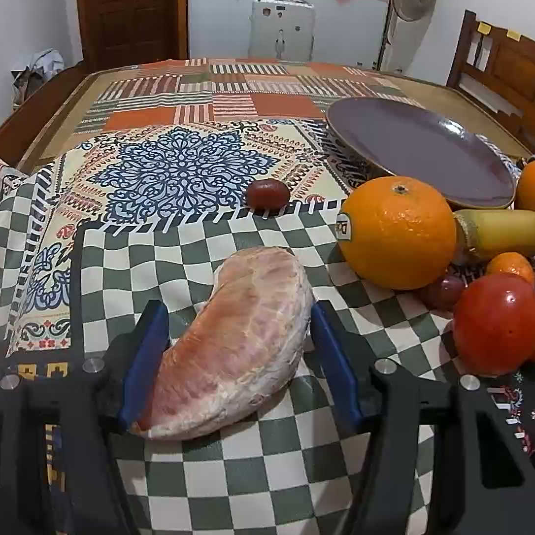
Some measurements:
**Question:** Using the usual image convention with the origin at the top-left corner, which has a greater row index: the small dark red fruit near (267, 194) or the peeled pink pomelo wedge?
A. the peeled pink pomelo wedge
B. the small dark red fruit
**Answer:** A. the peeled pink pomelo wedge

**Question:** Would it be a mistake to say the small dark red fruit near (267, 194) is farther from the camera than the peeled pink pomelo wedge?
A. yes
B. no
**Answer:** B. no

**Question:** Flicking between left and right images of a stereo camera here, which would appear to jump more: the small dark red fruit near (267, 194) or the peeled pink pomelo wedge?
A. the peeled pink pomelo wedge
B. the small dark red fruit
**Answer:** A. the peeled pink pomelo wedge

